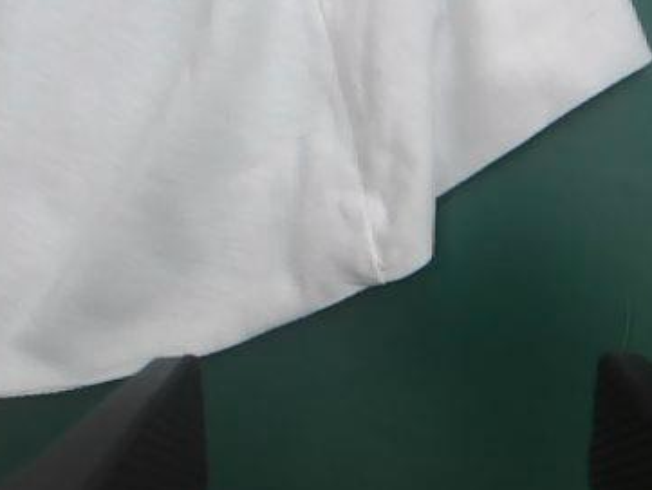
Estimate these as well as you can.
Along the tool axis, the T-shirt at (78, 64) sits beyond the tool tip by 14.2 centimetres.
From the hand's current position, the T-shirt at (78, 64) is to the left.
